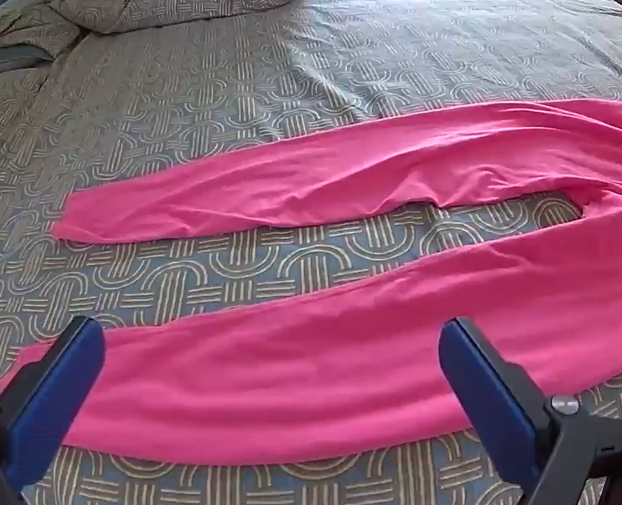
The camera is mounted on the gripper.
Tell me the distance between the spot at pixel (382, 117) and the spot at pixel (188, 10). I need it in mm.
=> Going straight from the spot at pixel (382, 117) to the spot at pixel (188, 10) covers 590 mm.
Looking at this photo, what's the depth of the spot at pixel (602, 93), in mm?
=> The estimated depth of the spot at pixel (602, 93) from the camera is 444 mm.
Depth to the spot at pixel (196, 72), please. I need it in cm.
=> The spot at pixel (196, 72) is at a depth of 62.6 cm.
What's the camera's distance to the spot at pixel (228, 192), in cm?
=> The estimated depth of the spot at pixel (228, 192) from the camera is 41.9 cm.
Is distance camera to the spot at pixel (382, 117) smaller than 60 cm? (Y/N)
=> Y
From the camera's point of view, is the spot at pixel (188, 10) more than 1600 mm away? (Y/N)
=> N
